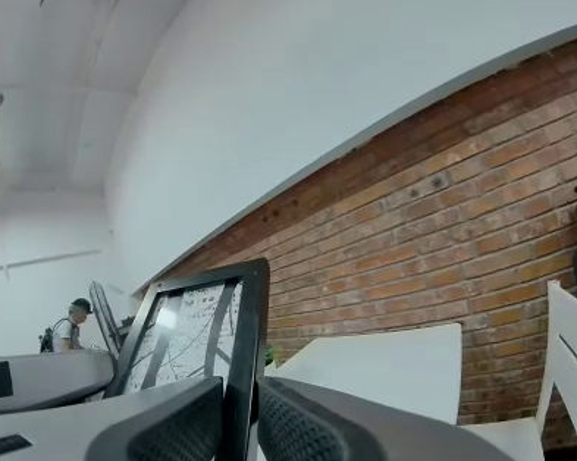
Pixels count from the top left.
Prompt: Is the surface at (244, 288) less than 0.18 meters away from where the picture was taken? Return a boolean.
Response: true

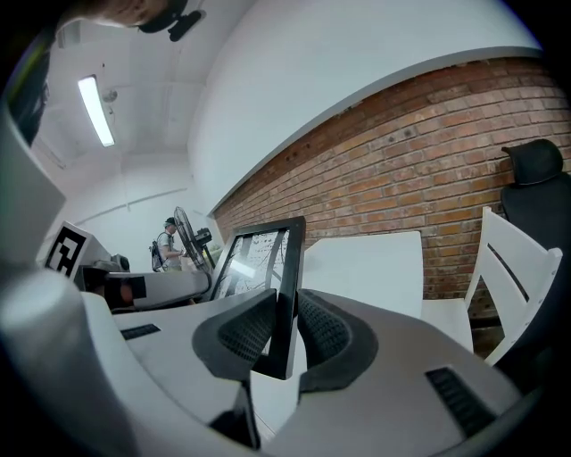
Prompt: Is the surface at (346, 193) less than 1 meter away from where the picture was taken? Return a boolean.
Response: true

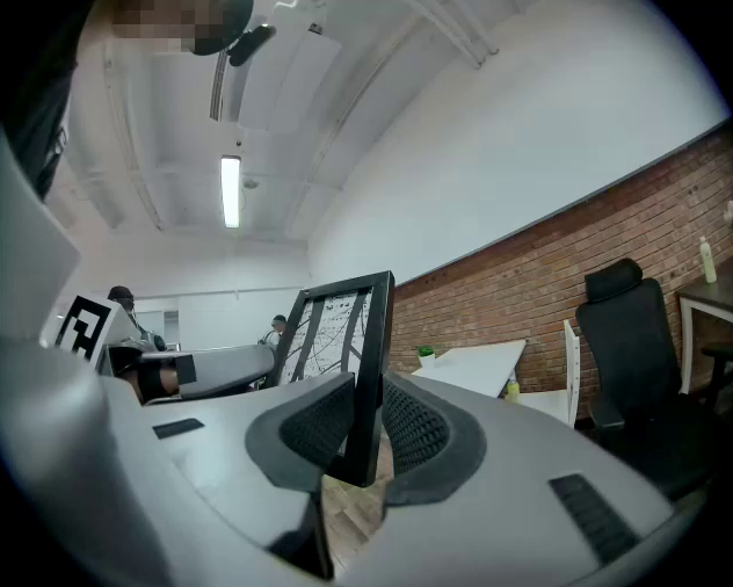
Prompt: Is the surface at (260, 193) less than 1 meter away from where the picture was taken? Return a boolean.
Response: false

